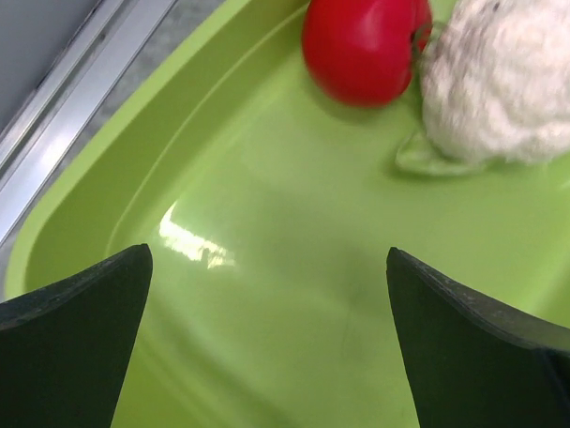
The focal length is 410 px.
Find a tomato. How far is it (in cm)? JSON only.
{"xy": [367, 16], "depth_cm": 20.6}
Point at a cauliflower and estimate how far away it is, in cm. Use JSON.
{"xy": [532, 65], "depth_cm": 20.6}
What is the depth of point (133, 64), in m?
0.27
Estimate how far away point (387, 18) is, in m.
0.21
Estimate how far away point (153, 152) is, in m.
0.22
